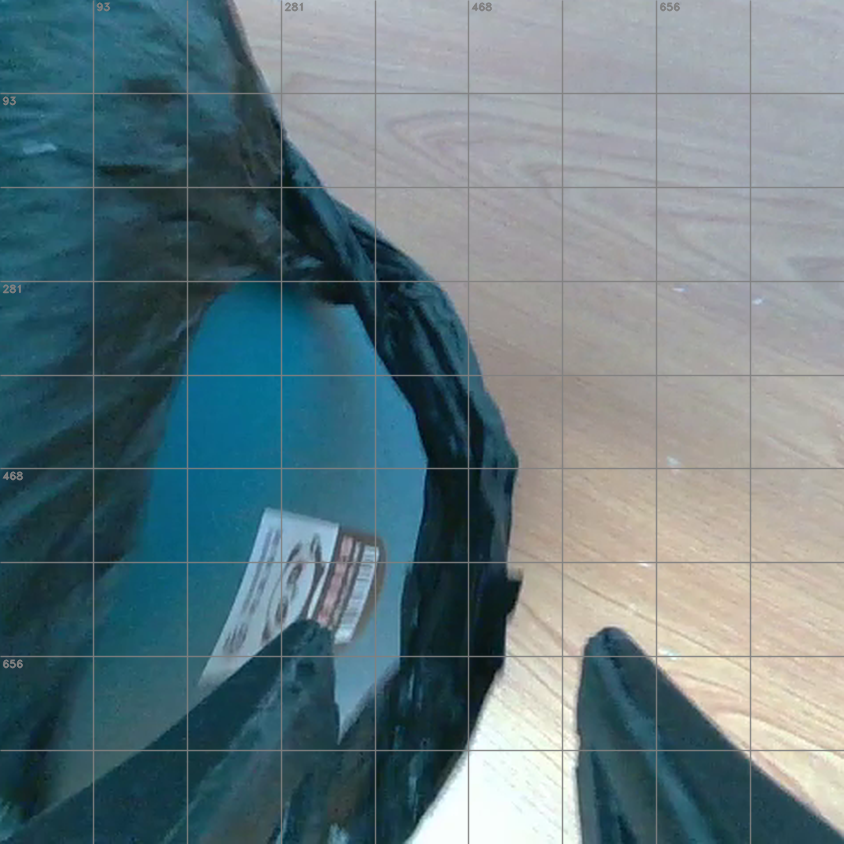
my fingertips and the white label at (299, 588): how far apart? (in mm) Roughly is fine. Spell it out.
fifty-seven millimetres
